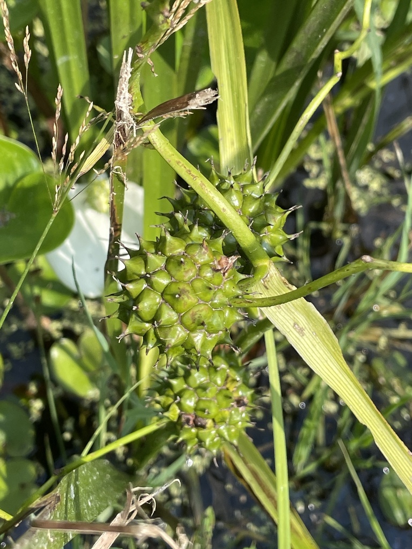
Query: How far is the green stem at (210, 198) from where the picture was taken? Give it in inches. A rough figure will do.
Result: 4 in
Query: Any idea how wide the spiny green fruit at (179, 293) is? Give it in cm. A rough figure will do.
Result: 2 cm
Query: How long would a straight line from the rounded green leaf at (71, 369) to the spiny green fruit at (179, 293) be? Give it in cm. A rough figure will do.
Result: 11 cm
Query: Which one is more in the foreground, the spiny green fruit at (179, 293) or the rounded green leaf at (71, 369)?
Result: the spiny green fruit
